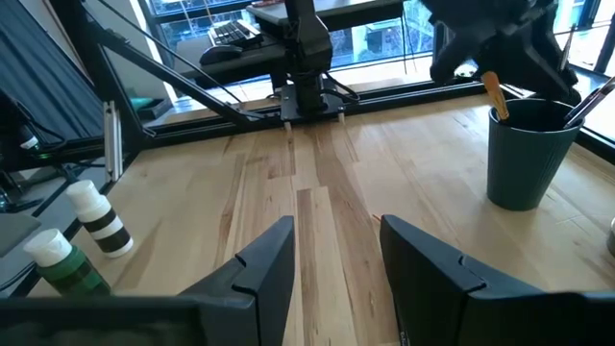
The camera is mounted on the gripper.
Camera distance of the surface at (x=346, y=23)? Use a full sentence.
From the lens, the surface at (x=346, y=23) is about 96.4 centimeters away.
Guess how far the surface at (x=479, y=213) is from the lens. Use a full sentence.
In this image, the depth of the surface at (x=479, y=213) is roughly 35.7 centimeters.
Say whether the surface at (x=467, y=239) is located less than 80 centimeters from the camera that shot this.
Yes
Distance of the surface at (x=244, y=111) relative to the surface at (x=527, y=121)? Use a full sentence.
Measured point to point, the surface at (x=527, y=121) and the surface at (x=244, y=111) are 47.9 centimeters apart.
